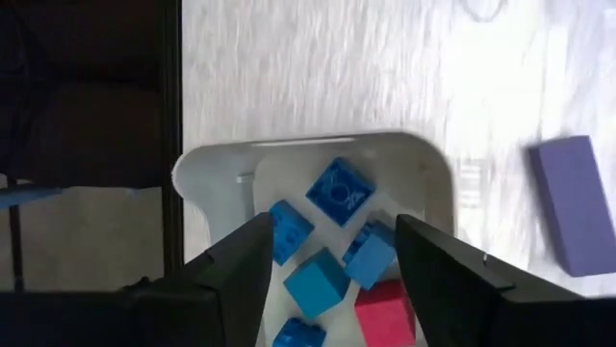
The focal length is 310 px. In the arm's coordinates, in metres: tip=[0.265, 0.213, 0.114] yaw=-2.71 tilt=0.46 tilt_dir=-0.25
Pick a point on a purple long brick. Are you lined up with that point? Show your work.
Purple long brick: pixel (577, 203)
Going straight down, the gripper lands at: (381, 189)
Offset right in the picture ≈ 0.107 m
Offset up in the picture ≈ -0.002 m
Picture right, in the arm's axes = (cos(yaw), sin(yaw)) = (cos(-2.71), sin(-2.71)) = (-0.908, -0.418)
Picture up, in the arm's axes = (-sin(yaw), cos(yaw)) = (0.418, -0.908)
Move = offset right × picture right + offset up × picture up = 0.107 × (-0.908, -0.418) + (-0.002) × (0.418, -0.908) = (-0.098, -0.043) m
New position = tip + move = (0.265, 0.213) + (-0.098, -0.043) = (0.167, 0.170) m
Length of the move = √((-0.098)² + (-0.043)²) = 0.107 m
Lined up (within 0.02 m)? 0.107 ≥ 0.02, so no
